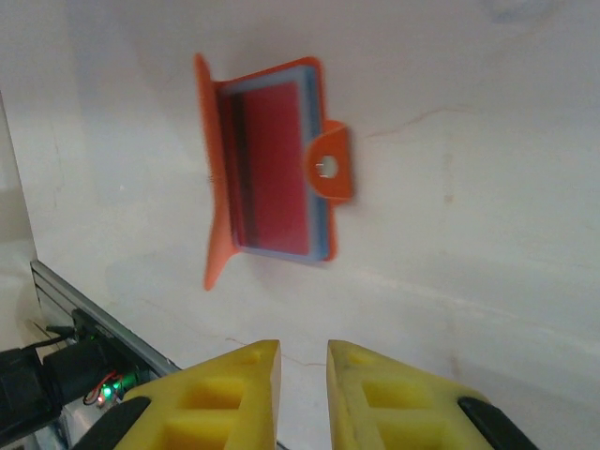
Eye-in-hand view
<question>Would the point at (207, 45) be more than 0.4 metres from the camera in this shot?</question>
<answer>No</answer>
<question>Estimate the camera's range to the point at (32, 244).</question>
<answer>It's 0.653 metres away.</answer>
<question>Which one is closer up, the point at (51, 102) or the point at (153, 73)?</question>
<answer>The point at (153, 73) is closest.</answer>
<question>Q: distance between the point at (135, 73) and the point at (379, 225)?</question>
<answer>Somewhere around 0.229 metres.</answer>
